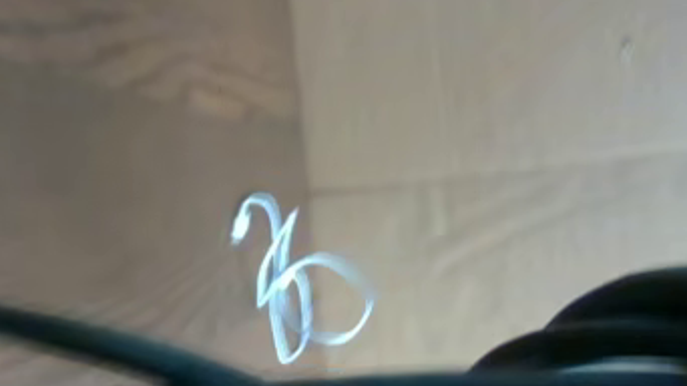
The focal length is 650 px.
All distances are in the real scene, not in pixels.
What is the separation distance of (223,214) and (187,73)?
11.8 centimetres

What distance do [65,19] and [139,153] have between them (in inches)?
3.82

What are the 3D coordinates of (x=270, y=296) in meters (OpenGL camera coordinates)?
(-0.070, -0.099, -0.621)

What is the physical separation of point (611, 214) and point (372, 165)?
0.871ft

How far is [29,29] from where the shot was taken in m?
0.343

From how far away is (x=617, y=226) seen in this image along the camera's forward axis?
68.6cm

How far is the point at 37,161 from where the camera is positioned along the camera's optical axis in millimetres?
338

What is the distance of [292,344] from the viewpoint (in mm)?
658

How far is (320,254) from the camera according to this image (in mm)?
765

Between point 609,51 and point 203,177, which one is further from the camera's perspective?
point 609,51

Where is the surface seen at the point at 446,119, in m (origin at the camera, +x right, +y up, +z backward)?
(0.116, 0.082, -0.735)

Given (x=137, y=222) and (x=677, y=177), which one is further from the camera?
(x=677, y=177)

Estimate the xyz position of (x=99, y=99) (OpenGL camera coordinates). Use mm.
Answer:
(-147, 56, -395)

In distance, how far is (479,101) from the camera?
72.6 cm

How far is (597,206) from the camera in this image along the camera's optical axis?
2.267ft

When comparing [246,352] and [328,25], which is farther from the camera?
[328,25]

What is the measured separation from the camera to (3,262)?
1.010ft

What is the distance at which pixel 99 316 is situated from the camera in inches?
14.67

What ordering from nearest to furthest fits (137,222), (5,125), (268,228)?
1. (5,125)
2. (137,222)
3. (268,228)

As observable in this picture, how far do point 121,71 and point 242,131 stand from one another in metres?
0.186

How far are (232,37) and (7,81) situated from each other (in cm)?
29.5

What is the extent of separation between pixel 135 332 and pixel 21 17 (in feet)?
0.634

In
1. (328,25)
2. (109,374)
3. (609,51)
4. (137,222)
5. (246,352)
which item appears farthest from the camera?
(328,25)
